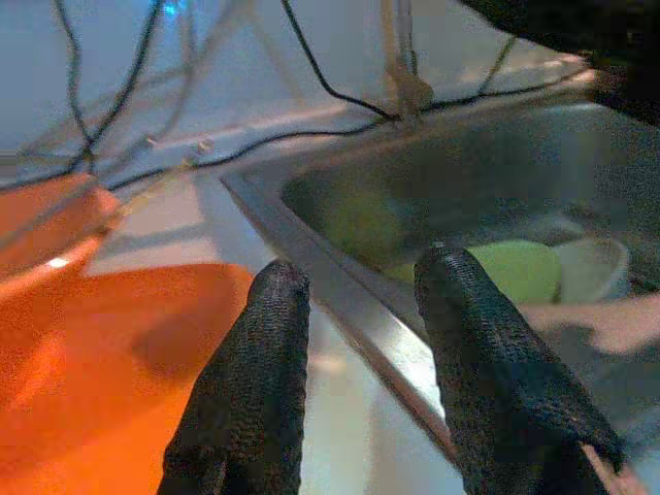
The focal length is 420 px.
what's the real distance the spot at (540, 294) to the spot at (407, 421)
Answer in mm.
291 mm

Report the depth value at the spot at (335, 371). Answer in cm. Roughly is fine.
About 16 cm from the camera.

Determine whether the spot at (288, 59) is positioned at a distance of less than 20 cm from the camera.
no

